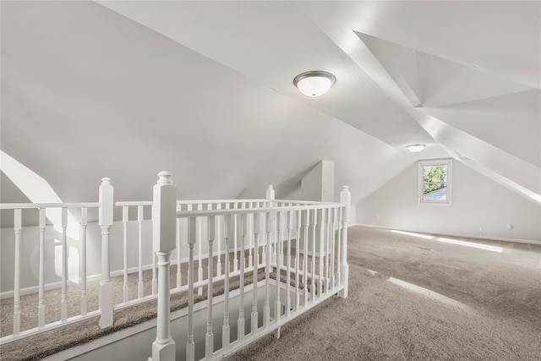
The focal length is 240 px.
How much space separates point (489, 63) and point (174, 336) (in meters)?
2.79

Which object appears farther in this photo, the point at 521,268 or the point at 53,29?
the point at 521,268

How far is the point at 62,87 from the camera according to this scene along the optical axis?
5.47ft

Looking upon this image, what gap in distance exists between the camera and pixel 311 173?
436 cm

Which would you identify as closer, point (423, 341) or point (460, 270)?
point (423, 341)

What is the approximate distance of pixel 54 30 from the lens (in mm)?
1398

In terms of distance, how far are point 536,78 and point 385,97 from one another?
1500 mm

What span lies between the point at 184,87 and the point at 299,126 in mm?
1598

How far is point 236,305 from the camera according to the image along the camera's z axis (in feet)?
8.47

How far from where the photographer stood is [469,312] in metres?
2.18

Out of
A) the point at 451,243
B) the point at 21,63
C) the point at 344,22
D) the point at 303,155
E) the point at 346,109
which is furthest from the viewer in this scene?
the point at 451,243

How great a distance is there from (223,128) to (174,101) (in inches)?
24.3

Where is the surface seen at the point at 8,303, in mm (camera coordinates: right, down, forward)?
(-2449, 1155, 2289)

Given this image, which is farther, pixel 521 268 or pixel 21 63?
pixel 521 268

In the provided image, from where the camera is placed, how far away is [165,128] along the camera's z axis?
2273 mm

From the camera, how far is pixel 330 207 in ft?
7.51

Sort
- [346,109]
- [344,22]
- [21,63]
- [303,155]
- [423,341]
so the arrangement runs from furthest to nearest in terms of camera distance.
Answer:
1. [303,155]
2. [346,109]
3. [423,341]
4. [21,63]
5. [344,22]

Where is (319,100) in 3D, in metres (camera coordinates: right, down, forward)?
(0.55, -0.90, 2.73)

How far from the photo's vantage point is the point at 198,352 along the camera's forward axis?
2.40 meters

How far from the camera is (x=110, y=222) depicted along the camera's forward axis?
1.82 m

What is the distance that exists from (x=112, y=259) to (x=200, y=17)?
115 inches

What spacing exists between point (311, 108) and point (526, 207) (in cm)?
562

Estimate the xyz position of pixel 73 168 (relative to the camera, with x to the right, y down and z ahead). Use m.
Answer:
(-1.78, -0.11, 2.22)
